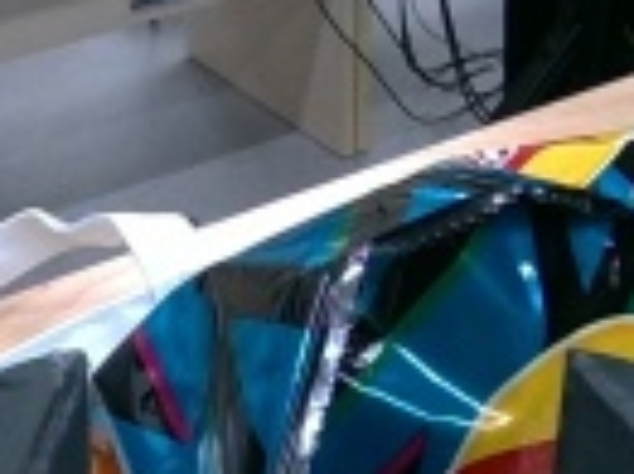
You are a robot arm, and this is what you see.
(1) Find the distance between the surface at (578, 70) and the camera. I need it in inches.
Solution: around 62.2 inches
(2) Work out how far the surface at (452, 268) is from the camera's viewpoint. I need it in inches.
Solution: around 5.7 inches
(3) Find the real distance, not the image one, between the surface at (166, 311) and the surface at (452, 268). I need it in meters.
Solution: around 0.044 meters
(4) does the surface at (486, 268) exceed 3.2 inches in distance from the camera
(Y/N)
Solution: Y
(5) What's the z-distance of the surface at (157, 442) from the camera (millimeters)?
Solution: around 155 millimeters
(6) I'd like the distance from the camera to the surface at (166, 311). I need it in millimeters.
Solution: around 160 millimeters
